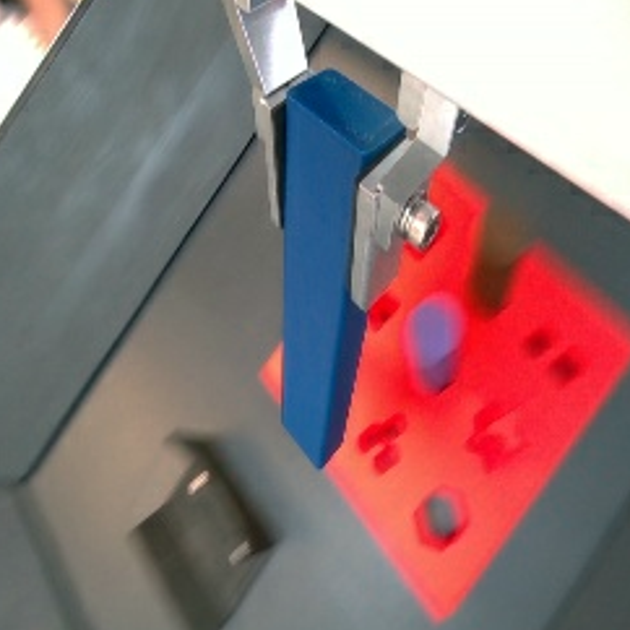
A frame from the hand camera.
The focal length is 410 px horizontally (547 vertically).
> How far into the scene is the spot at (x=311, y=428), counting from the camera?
0.209 m
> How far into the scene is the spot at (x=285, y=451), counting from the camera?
0.438 m
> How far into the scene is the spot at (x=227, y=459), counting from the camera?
0.454 m
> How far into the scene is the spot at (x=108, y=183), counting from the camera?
0.489 m
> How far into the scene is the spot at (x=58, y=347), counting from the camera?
0.506 m
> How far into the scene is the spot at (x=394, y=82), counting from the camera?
0.488 m
